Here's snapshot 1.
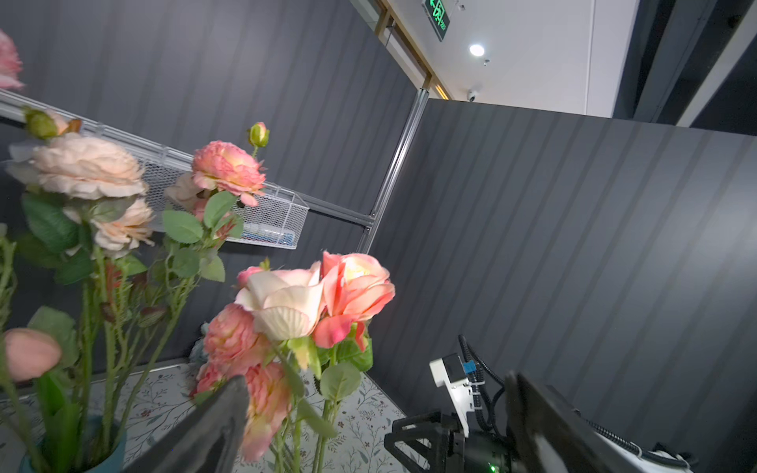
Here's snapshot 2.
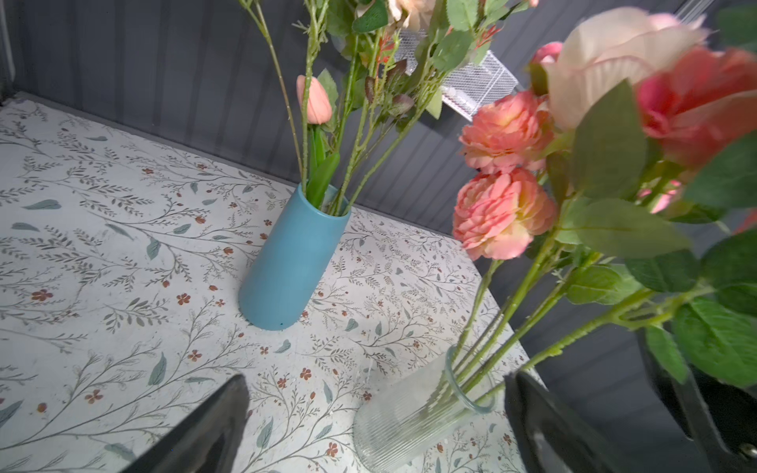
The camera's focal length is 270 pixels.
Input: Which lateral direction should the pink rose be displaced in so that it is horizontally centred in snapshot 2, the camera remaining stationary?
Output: left
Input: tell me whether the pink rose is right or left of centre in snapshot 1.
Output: left
